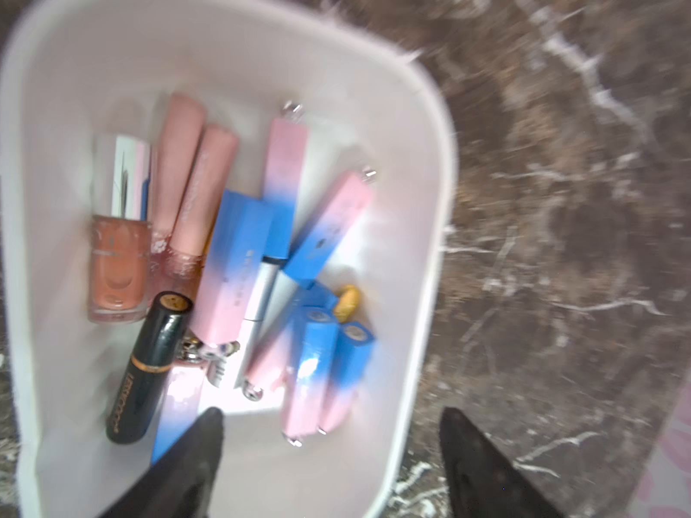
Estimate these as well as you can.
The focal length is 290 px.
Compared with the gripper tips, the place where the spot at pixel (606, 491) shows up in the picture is lower.
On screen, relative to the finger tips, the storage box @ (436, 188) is higher.
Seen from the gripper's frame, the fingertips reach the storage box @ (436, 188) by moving 5.0 centimetres to the right, 5.3 centimetres up and 7.6 centimetres forward.
